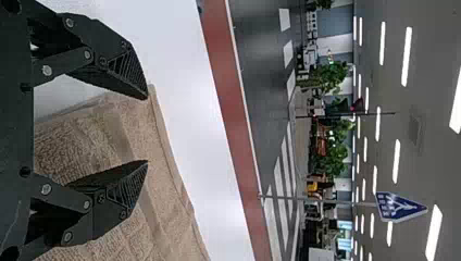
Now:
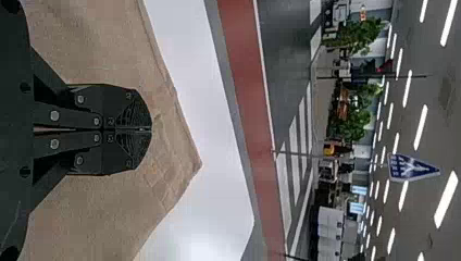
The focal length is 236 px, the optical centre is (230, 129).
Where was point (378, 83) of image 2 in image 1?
[350, 118]
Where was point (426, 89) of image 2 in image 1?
[396, 125]
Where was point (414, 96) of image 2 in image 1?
[385, 131]
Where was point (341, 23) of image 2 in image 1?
[312, 66]
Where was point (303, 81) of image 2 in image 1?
[283, 121]
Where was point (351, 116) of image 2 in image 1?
[330, 152]
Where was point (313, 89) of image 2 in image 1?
[293, 128]
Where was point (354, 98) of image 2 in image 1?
[330, 133]
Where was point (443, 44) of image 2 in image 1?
[403, 84]
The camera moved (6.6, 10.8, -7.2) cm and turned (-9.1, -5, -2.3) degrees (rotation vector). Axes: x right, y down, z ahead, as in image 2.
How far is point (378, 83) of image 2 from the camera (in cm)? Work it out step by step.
Match in image 1: (350, 118)
Lens distortion: small
With the camera's turn undone = (350, 118) rotated by (9.1, 5, 2.3) degrees = (381, 84)
Disparity in x = 381 - 378 = 3 px, too small to triangulate
Depth by eye ≈ 1196.2 cm
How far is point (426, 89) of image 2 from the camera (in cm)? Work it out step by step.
Match in image 1: (396, 125)
Lens distortion: small
With the camera's turn undone = (396, 125) rotated by (9.1, 5, 2.3) degrees = (432, 93)
Disparity in x = 432 - 426 = 6 px, too small to triangulate
Depth by eye ≈ 554.8 cm
